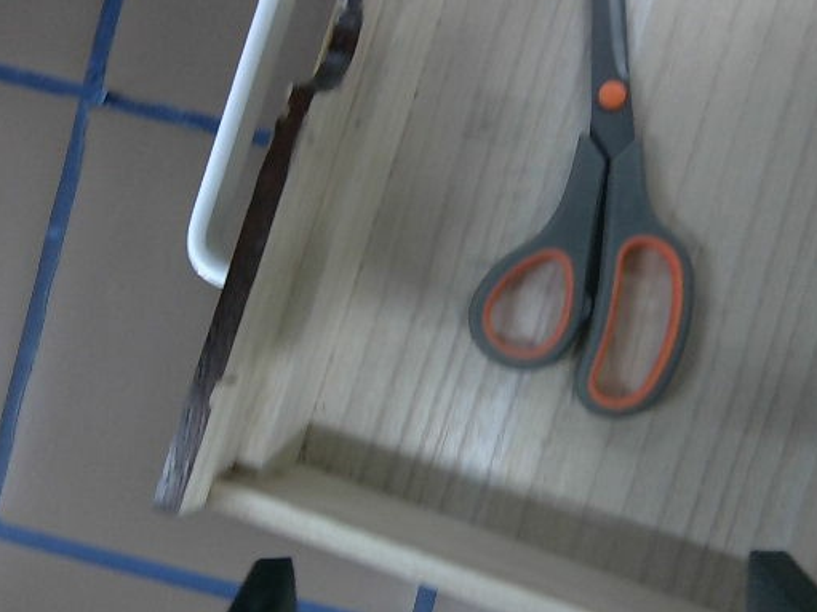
In the wrist camera frame, the gripper points at the scissors located at column 605, row 222 by going up.
Horizontally, the scissors located at column 605, row 222 is offset from the gripper to the right.
